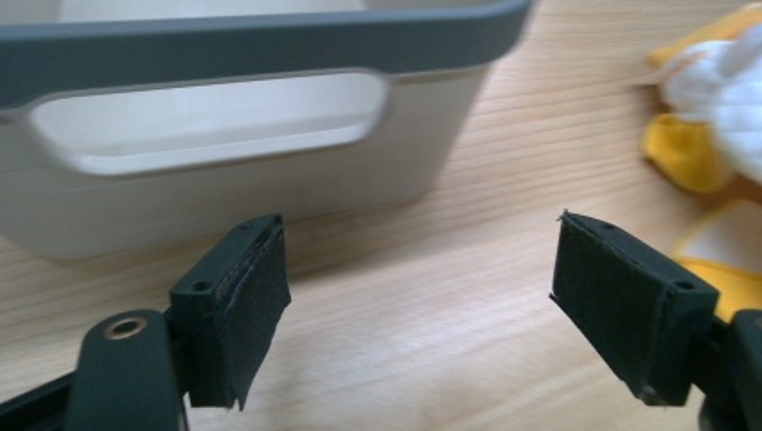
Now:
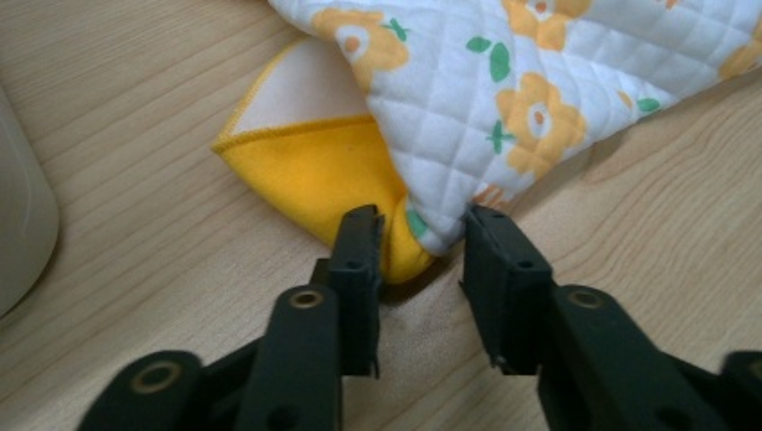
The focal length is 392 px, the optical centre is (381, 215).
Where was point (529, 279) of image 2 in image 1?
on the gripper
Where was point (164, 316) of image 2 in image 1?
[496, 232]
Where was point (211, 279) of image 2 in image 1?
[524, 222]
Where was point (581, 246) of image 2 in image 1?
out of view
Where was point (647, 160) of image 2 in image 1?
out of view
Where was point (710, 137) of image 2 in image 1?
out of view
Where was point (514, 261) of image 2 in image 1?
on the gripper
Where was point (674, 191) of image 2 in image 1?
out of view
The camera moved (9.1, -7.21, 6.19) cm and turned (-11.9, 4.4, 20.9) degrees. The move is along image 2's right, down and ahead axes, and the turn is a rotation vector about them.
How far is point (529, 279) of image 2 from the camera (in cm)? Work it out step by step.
In image 1: it moves with the camera, so can't triangulate
Estimated depth ≈ 7.1 cm
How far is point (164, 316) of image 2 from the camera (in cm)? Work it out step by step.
In image 1: (496, 232)
Lens distortion: small
Corrected for the turn = (496, 232) rotated by (11.9, -4.4, -20.9) degrees = (450, 115)
Disparity in x = 450 − 164 = 286 px
Pixels from centre = 450 − 381 = 69 px
Depth = (focal length × move right − pixels from centre × move ahead) ÷ disparity = (392 × 9.1 − 69 × 6.19) ÷ 286 = (3567.2 − 427.11) ÷ 286 = 3140.09 ÷ 286 = 11.0 cm
